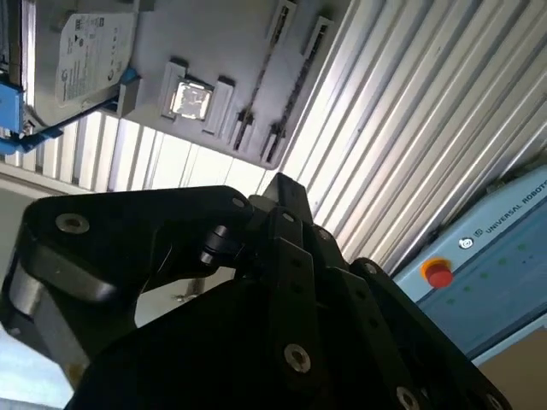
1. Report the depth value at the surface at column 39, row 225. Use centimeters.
6.8 cm.
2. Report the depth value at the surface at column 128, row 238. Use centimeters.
7.7 cm.
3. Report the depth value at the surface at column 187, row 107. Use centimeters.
33.1 cm.
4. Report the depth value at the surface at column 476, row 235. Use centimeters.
38.8 cm.
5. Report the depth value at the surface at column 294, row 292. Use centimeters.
7.9 cm.
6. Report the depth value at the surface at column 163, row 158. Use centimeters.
37.5 cm.
